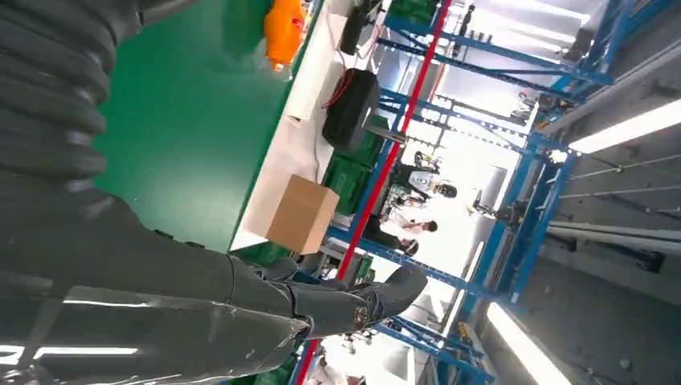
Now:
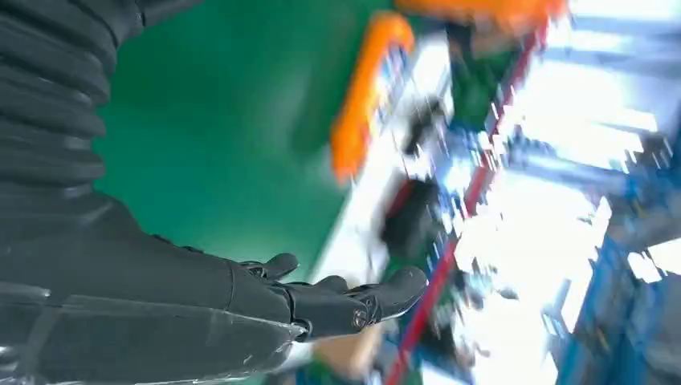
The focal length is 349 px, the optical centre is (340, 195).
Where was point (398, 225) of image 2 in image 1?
[341, 122]
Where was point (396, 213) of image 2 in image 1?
[337, 104]
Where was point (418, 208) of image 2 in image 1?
[359, 103]
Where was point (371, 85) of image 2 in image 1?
out of view
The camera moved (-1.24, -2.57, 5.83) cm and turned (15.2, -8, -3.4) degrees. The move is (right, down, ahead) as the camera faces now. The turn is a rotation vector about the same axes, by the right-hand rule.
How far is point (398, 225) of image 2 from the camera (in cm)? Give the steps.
Match in image 1: (341, 122)
Lens distortion: small
Without the rotation = (341, 122) rotated by (-15.2, 8, 3.4) degrees = (391, 217)
Parallax in y = 217 - 225 = -8 px, too small to triangulate
Depth by eye ≈ 105.6 cm
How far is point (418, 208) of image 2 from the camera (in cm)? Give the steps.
Match in image 1: (359, 103)
Lens distortion: small
Without the rotation = (359, 103) rotated by (-15.2, 8, 3.4) degrees = (410, 200)
Parallax in x = 410 - 418 = -8 px, too small to triangulate
Depth by eye ≈ 105.0 cm
